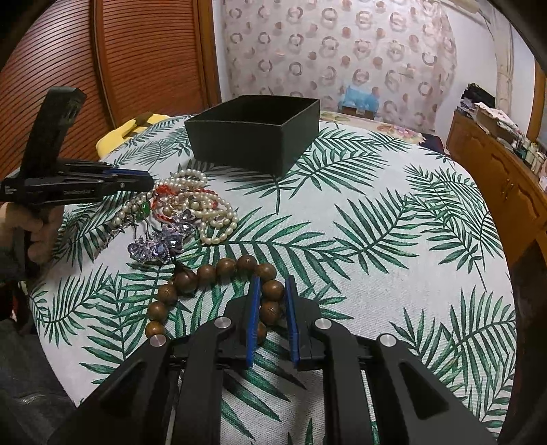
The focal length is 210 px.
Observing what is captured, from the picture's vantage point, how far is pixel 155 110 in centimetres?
86.4

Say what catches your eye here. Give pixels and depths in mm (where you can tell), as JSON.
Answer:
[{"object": "wooden bead bracelet", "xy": [219, 270]}, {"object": "tabletop", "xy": [393, 274], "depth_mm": 129}]

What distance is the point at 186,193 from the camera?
0.617 ft

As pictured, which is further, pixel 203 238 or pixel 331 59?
pixel 331 59

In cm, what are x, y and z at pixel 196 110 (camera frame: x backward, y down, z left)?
(-114.7, -78.6, 49.9)

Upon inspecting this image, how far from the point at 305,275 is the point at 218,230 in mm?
78

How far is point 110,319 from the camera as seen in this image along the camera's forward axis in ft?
0.370

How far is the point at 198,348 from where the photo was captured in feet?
0.206

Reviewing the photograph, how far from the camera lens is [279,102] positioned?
26.2 cm

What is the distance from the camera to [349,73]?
1462 mm

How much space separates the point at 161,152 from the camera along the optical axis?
28.8 centimetres

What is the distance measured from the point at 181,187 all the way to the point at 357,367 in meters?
0.202

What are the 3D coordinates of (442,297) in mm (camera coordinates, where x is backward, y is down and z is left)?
(-111, 48, -124)

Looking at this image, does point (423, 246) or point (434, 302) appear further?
point (423, 246)

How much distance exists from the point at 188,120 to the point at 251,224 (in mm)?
155

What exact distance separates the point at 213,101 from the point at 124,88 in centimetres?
84.3

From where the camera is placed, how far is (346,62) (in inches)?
54.68

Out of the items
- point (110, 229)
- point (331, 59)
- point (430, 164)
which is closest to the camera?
point (110, 229)
